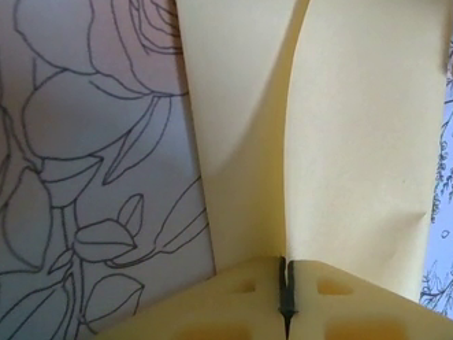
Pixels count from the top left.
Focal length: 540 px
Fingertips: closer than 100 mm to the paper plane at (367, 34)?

Yes

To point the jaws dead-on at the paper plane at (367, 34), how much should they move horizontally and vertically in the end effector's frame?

Right 15 mm / up 38 mm

